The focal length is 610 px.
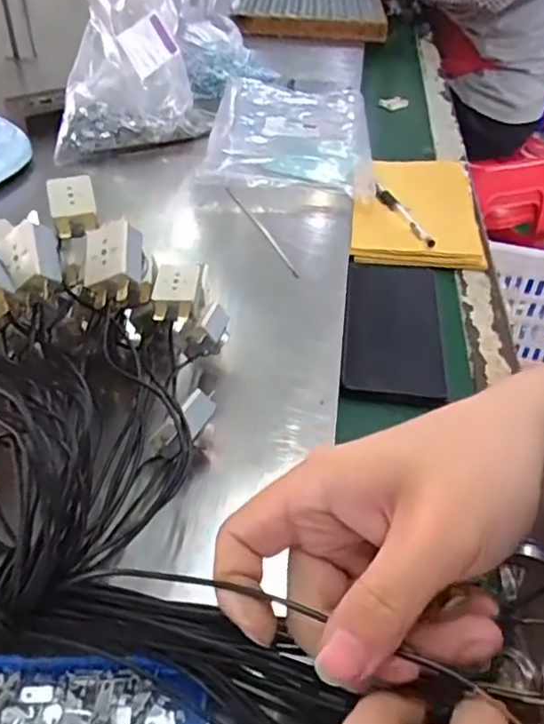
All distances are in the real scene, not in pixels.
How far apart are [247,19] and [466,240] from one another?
2.510 ft

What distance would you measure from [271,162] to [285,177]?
0.022 meters

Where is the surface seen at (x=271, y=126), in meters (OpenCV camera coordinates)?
(0.000, -0.280, 0.719)

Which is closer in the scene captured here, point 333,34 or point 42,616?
point 42,616

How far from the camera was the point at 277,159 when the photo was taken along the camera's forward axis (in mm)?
668

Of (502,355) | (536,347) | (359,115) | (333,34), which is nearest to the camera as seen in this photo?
(502,355)

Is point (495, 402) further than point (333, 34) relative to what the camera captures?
No

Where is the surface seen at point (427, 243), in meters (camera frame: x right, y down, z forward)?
(0.150, -0.114, 0.585)

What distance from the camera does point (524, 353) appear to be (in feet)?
3.459

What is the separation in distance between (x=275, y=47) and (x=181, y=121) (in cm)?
44.8

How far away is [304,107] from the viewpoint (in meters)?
0.800

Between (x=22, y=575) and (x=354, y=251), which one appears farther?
(x=354, y=251)

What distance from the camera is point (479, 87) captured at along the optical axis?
1.333m

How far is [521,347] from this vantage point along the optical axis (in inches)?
40.60

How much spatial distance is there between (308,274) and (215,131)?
0.953 ft

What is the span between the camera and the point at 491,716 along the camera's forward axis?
197 millimetres

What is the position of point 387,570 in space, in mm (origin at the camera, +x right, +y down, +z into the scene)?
(38, 68, 205)

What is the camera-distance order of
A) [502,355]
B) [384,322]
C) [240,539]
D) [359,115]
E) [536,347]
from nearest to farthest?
1. [240,539]
2. [502,355]
3. [384,322]
4. [359,115]
5. [536,347]

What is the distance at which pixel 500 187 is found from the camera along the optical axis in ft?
4.845

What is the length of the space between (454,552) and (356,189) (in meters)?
0.493

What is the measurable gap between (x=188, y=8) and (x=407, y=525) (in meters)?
0.870

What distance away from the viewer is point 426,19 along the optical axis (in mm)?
1323

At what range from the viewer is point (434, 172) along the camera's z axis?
27.77 inches
